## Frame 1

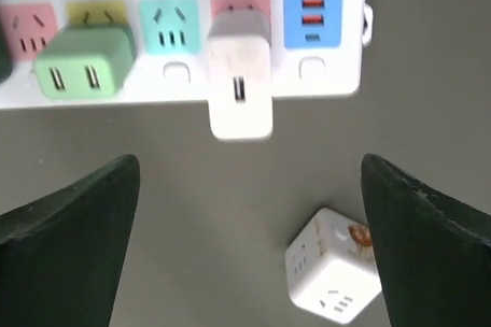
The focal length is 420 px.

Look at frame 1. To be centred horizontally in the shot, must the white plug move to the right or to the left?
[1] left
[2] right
1
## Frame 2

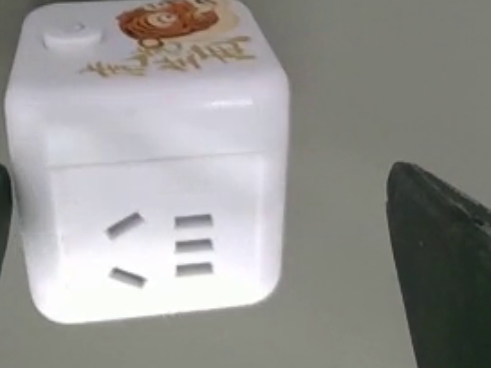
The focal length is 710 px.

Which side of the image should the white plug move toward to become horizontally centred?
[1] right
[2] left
1
